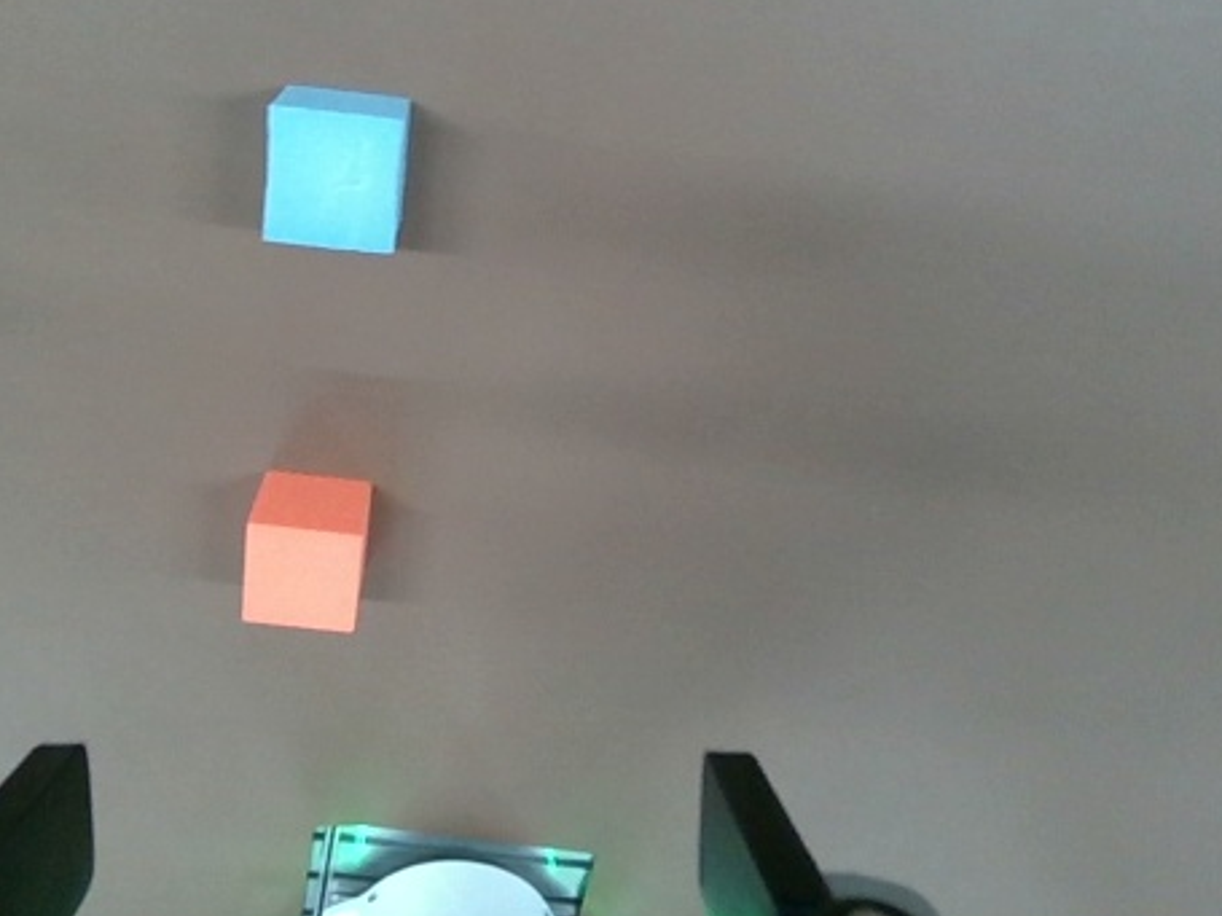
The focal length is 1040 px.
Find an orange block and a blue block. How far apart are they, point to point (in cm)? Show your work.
Orange block: pixel (310, 525), depth ~ 54.5 cm
Blue block: pixel (339, 143), depth ~ 45.3 cm
Difference in the image plane ~ 18.0 cm
Depth difference = 54.5 - 45.3 = 9.2 cm
Straight-line distance = sqrt(difference in the image plane**2 + depth difference**2) = sqrt(18.0**2 + 9.2**2) = 20.2 cm
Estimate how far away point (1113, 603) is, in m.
0.63
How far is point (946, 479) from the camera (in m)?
0.59
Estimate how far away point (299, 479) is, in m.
0.59
